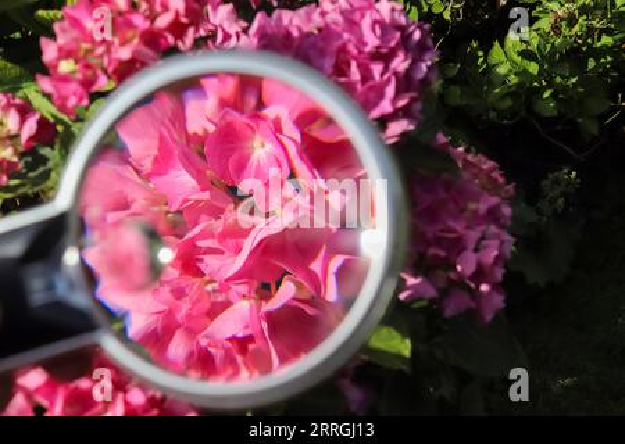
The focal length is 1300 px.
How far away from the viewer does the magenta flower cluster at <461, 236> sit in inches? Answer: 41.9 inches
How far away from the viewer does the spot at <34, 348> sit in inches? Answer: 35.9 inches
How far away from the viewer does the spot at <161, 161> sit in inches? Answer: 43.1 inches
